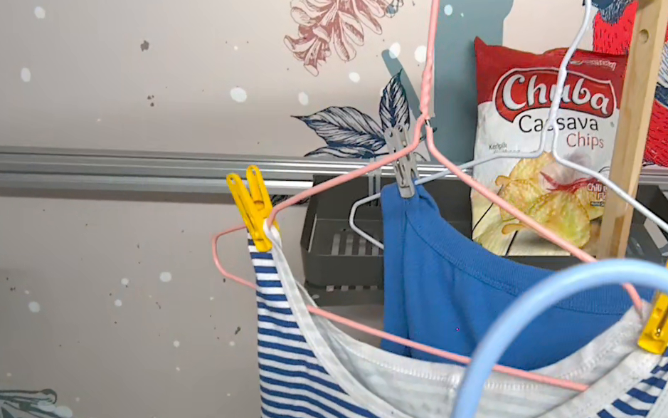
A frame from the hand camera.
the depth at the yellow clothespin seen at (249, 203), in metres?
0.357
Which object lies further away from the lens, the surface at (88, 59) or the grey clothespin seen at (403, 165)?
surface at (88, 59)
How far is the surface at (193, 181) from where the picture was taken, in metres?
0.569
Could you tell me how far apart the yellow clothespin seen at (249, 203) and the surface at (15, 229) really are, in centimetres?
40.8
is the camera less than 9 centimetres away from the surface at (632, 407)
no
